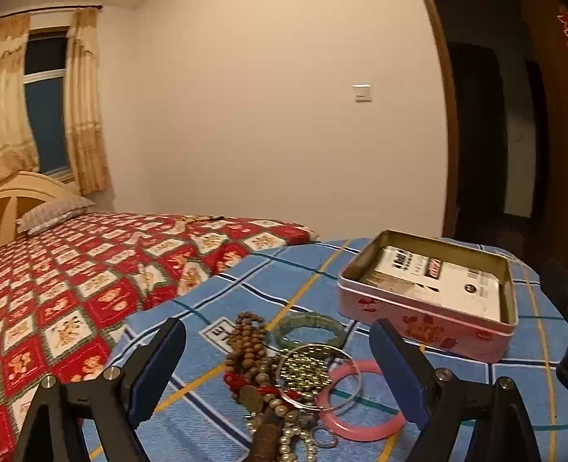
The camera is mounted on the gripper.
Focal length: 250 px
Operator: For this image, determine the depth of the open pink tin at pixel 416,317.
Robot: 19.7 centimetres
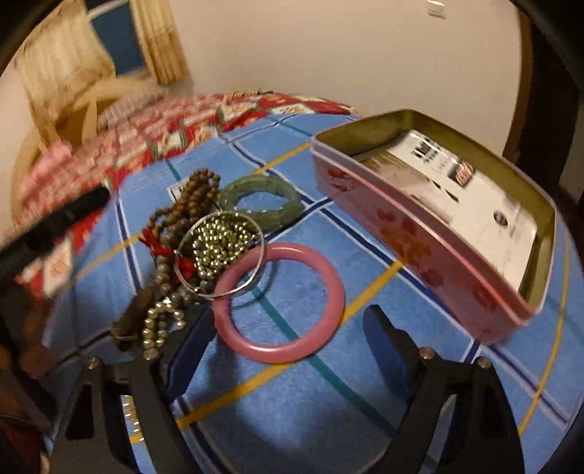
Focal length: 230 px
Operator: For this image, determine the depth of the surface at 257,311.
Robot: 12.4 centimetres
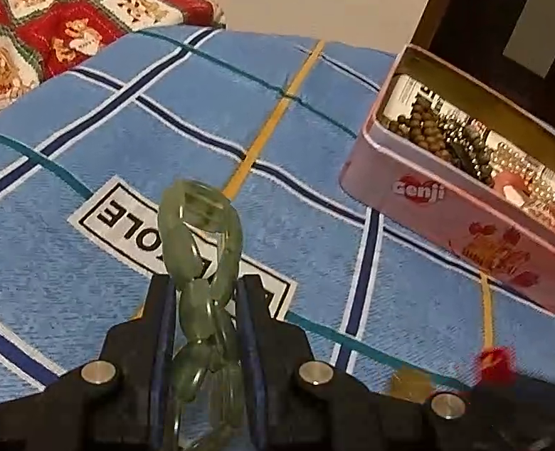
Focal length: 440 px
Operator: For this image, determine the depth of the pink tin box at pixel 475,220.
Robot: 22.2 centimetres
